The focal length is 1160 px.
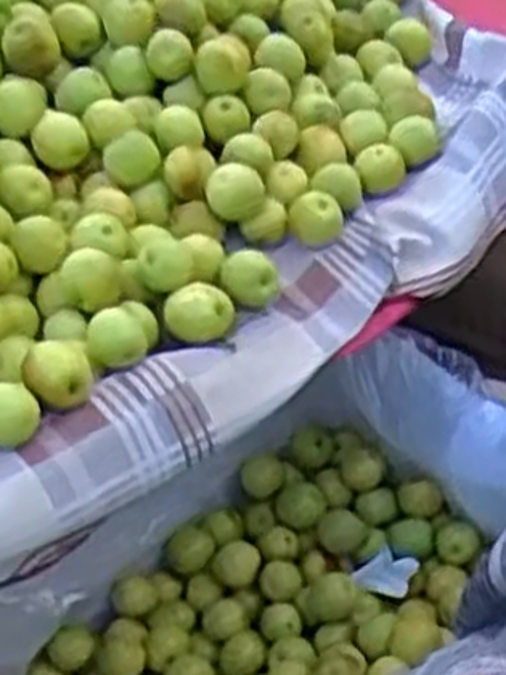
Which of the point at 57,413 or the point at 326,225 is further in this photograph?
the point at 326,225

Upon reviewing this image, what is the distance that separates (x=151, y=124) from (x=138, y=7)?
9.6 cm

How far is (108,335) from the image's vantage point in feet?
2.162

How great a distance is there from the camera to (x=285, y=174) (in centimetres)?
75.7

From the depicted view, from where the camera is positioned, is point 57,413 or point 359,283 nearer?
point 57,413

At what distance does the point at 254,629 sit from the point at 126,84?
1.266 ft

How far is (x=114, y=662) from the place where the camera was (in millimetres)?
794

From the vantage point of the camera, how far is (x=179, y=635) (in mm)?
823

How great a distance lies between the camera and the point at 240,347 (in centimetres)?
67.6

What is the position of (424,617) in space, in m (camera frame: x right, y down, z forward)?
(0.118, 0.193, 0.782)

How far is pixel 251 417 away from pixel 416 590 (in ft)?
0.885

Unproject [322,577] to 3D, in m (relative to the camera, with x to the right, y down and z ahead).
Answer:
(0.050, 0.175, 0.834)

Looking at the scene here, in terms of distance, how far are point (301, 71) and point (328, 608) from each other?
37.4 cm

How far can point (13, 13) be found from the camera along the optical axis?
0.822 m

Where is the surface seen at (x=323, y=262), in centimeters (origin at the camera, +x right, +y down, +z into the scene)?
(4.5, -4.6, 73.6)

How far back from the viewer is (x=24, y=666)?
796mm

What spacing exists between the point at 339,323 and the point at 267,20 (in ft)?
0.836

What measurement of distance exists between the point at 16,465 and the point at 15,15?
34.8 centimetres

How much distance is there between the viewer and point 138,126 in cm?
78.9

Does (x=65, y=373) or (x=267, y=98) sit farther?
(x=267, y=98)

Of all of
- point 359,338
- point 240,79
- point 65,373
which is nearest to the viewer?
point 65,373

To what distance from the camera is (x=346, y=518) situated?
872mm

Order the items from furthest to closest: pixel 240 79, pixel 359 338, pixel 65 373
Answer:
pixel 240 79, pixel 359 338, pixel 65 373
